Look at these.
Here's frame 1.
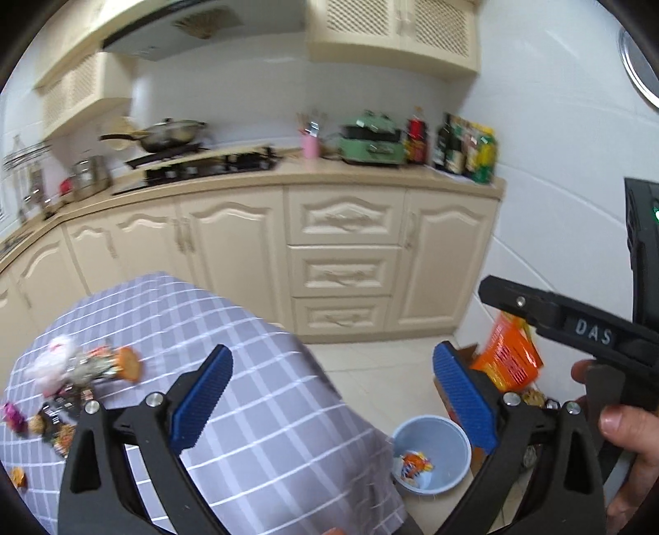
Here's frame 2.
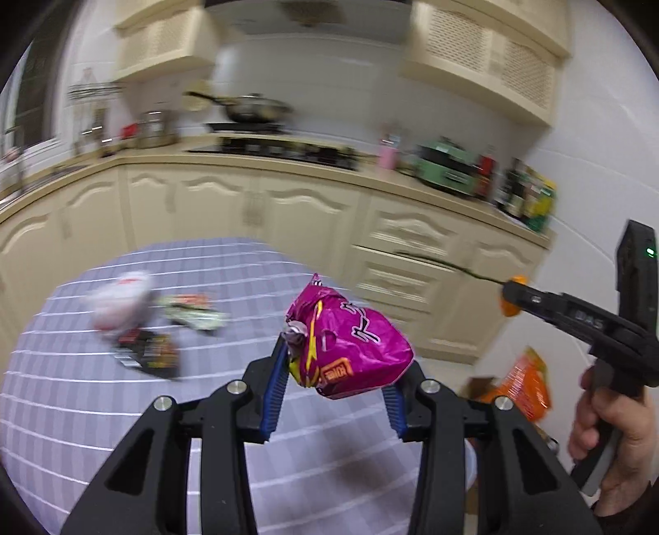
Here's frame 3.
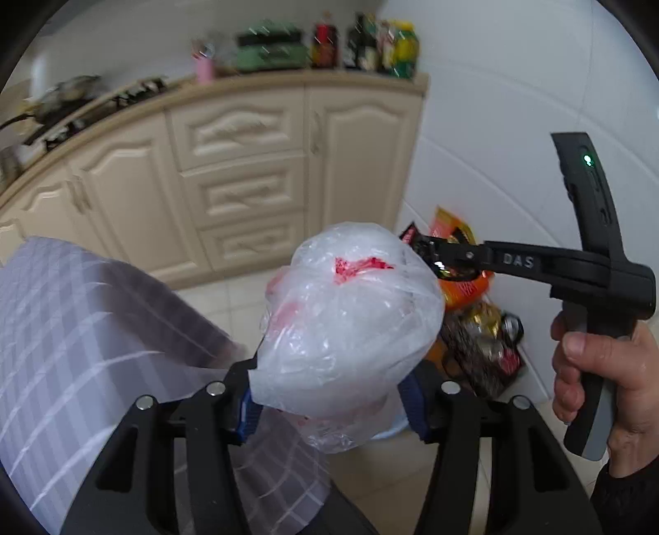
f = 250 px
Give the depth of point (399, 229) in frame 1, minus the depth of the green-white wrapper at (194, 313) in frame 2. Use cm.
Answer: 60.2 centimetres
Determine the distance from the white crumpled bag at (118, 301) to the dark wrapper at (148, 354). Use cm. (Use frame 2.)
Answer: 7.2 centimetres
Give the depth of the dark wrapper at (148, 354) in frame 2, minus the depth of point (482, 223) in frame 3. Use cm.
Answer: -44.0 centimetres
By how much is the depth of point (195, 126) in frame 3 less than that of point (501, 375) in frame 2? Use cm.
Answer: 38.6 centimetres
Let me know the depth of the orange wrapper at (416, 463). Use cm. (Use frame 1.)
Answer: 65.7 centimetres
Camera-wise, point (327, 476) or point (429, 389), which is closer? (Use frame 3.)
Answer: point (429, 389)
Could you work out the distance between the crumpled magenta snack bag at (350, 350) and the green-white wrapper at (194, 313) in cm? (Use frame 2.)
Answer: 25.1 centimetres
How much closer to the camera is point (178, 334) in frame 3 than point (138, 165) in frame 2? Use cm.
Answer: 57.6 centimetres
